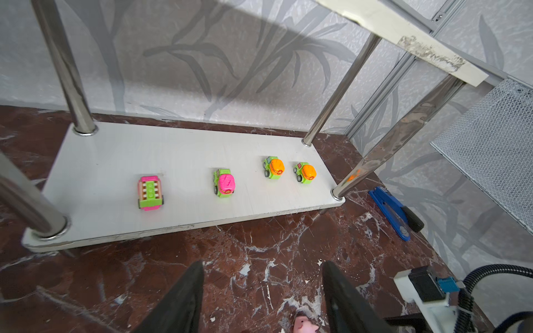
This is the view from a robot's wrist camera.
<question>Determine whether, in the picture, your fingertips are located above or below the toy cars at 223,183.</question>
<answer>The fingertips appear below the toy cars at 223,183 in the picture.</answer>
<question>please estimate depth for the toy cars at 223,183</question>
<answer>That's 0.30 metres.</answer>
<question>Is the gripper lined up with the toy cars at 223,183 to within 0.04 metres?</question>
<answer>no</answer>
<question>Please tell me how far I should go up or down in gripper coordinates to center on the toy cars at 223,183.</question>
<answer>Go 0.07 metres down.</answer>
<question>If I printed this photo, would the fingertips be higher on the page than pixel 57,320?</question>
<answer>Yes.</answer>
